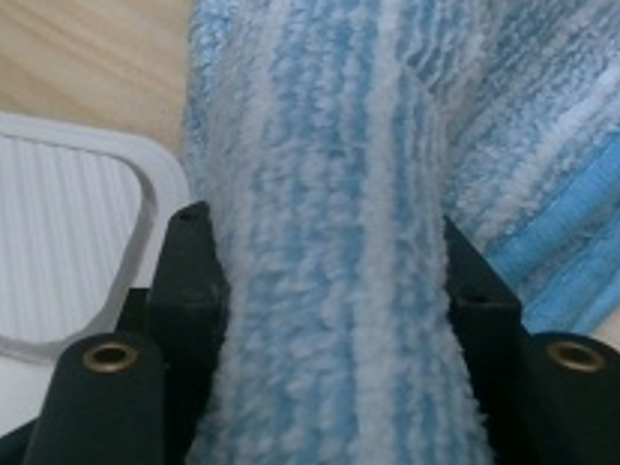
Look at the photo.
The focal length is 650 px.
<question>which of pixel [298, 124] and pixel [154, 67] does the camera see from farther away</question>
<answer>When pixel [298, 124] and pixel [154, 67] are compared by camera distance, the farther is pixel [154, 67].</answer>
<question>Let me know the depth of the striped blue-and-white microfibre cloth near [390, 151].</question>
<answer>The photo places the striped blue-and-white microfibre cloth near [390, 151] at a depth of 3.1 inches.</answer>
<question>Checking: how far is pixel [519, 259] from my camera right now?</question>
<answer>Pixel [519, 259] is at a depth of 4.4 inches.</answer>
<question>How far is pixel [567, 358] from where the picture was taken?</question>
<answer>The distance between the lens and pixel [567, 358] is 2.9 inches.</answer>
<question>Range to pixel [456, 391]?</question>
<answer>Pixel [456, 391] has a depth from the camera of 2.7 inches.</answer>
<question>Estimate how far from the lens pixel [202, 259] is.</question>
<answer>Pixel [202, 259] has a depth from the camera of 3.2 inches.</answer>
